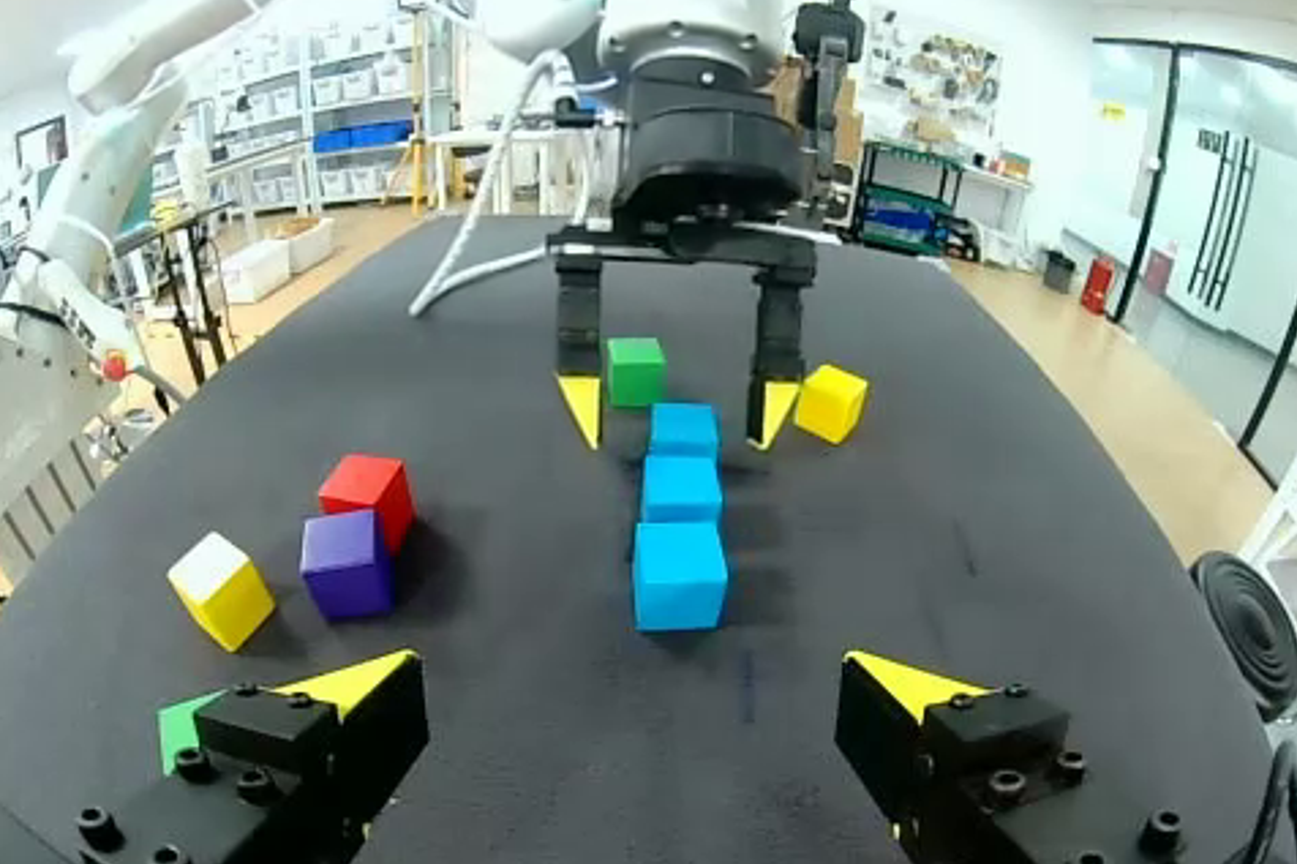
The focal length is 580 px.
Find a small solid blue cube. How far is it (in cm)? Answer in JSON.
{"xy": [679, 560], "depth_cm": 20.2}
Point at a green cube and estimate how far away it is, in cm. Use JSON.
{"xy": [630, 358], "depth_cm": 32.2}
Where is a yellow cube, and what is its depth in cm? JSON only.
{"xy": [219, 587], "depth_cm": 16.4}
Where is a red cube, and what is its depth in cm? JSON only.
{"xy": [366, 481], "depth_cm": 22.0}
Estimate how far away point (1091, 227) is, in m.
3.637
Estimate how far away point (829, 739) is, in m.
0.175
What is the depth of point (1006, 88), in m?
3.276
